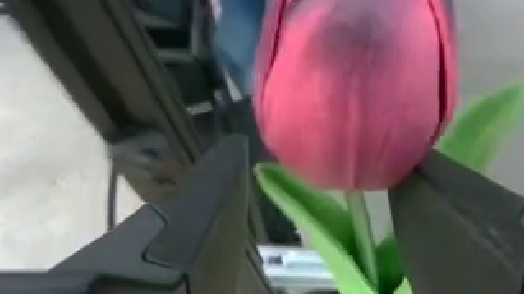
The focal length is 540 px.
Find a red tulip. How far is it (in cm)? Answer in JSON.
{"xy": [357, 53], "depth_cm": 8.2}
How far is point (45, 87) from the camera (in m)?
1.90
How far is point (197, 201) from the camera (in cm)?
7.5
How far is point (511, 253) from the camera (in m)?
0.06
